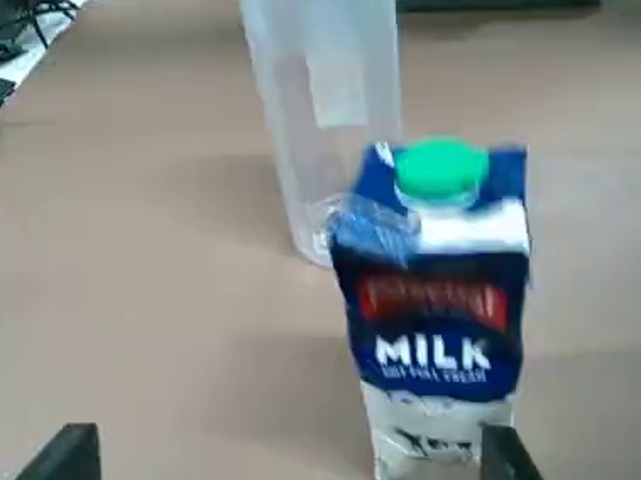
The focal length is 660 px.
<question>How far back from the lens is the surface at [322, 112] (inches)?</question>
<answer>approx. 15.6 inches</answer>
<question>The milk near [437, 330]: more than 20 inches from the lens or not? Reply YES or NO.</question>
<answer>NO</answer>
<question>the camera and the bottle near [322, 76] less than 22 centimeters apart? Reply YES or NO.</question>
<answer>NO</answer>
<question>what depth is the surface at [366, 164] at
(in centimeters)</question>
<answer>approx. 27.0 centimeters</answer>
